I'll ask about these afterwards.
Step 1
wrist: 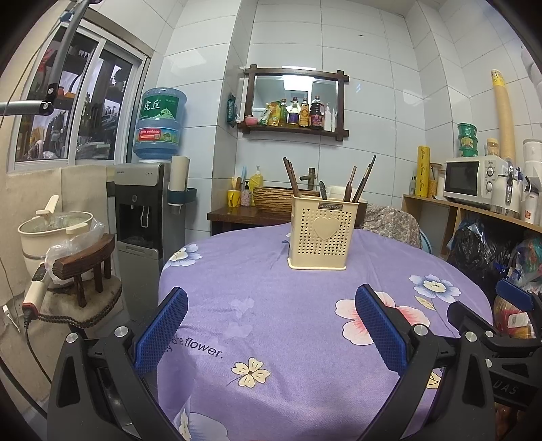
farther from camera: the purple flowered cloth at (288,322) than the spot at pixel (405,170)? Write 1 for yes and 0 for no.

0

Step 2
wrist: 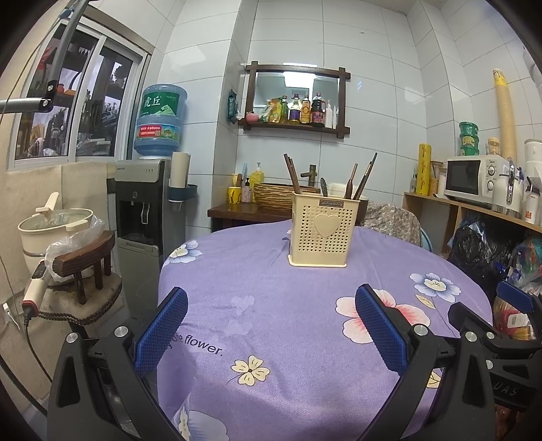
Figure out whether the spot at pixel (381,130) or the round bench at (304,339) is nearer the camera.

the round bench at (304,339)

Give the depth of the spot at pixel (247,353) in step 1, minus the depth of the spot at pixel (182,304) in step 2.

10.4 cm

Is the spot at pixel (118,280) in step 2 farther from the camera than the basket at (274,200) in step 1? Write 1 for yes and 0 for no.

0

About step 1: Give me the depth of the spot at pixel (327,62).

118.9 cm

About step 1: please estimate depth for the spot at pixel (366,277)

41.4 cm

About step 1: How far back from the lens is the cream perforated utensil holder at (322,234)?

42.9 cm

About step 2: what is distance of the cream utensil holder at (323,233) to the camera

42.8 cm

